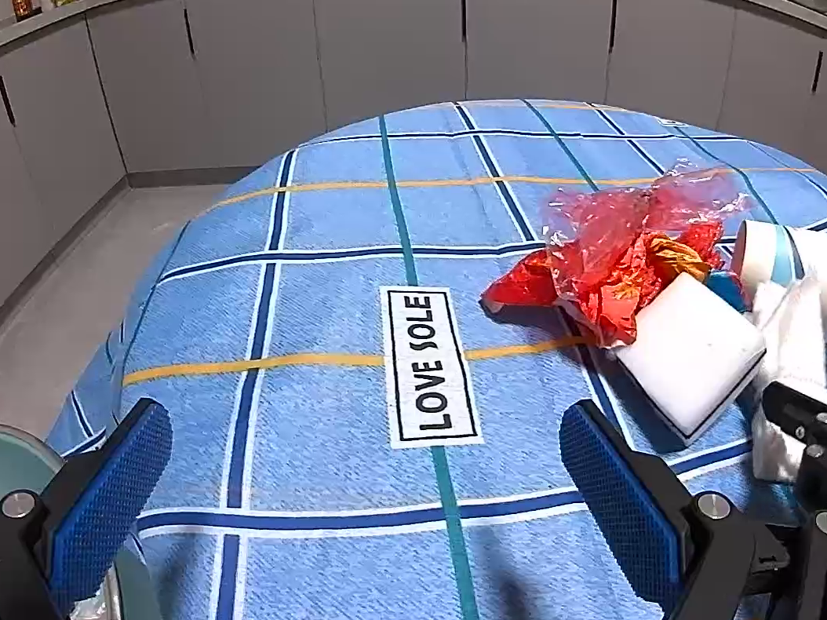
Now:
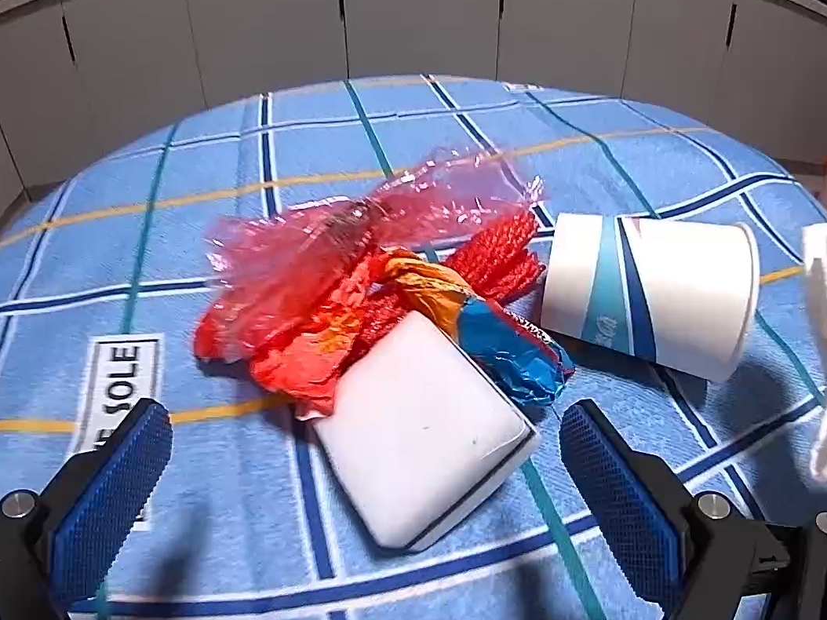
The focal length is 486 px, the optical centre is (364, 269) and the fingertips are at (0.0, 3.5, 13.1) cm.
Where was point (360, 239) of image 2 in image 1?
[643, 220]
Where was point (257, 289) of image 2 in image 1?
[587, 246]
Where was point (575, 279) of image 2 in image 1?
[759, 270]
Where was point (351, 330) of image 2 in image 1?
[638, 284]
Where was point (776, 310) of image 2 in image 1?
out of view
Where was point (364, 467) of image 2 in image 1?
[664, 378]
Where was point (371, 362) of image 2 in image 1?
[657, 306]
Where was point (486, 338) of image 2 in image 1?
[729, 294]
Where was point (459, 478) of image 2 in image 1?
[727, 383]
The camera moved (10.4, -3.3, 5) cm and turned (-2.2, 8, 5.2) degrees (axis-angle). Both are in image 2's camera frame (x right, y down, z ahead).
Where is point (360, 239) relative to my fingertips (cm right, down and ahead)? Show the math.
Match in image 1: (643, 220)
Lens distortion: too large to triangulate
Depth ≈ 17.4 cm
Right of the camera = (x - centre x) * depth / focal length = (360 - 364) * 17.4 / 486 = -0.1 cm
Down from the camera = (y - centre y) * depth / focal length = (239 - 269) * 17.4 / 486 = -1.1 cm
From the fingertips = (right, down, depth) - fingertips = (-0.1, -1.1, 17.4) - (0.0, 3.5, 13.1) = (-0.1, -4.6, 4.3) cm
Between the fingers? no
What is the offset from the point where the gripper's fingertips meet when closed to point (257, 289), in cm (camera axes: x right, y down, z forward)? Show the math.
Match in image 1: (587, 246)
Lens distortion: too large to triangulate
Depth ≈ 16.1 cm
Right of the camera = (x - centre x) * depth / focal length = (257 - 364) * 16.1 / 486 = -3.5 cm
Down from the camera = (y - centre y) * depth / focal length = (289 - 269) * 16.1 / 486 = 0.7 cm
From the fingertips = (right, down, depth) - fingertips = (-3.5, 0.7, 16.1) - (0.0, 3.5, 13.1) = (-3.5, -2.8, 3.0) cm
Between the fingers? no
